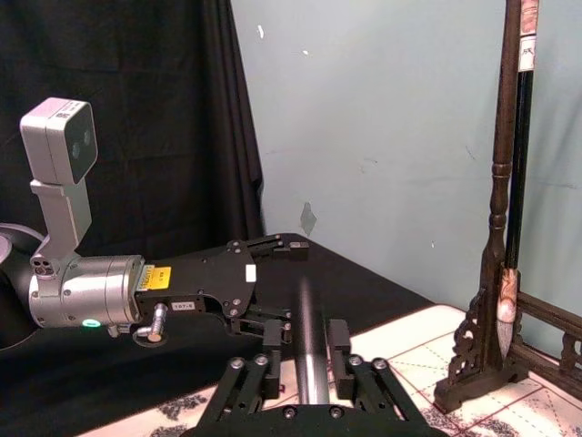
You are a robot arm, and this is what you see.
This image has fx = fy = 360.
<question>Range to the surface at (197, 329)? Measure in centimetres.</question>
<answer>46.8 centimetres from the camera.</answer>
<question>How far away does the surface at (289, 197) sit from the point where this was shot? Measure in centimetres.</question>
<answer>Around 84.3 centimetres.</answer>
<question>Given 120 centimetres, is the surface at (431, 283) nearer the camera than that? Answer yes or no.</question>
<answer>yes</answer>
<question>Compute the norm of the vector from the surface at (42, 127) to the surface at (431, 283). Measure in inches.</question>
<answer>approx 18.6 inches</answer>
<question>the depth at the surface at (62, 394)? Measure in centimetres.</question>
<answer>Depth: 36.8 centimetres.</answer>
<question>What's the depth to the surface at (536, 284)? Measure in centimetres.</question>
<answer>About 36.7 centimetres.</answer>
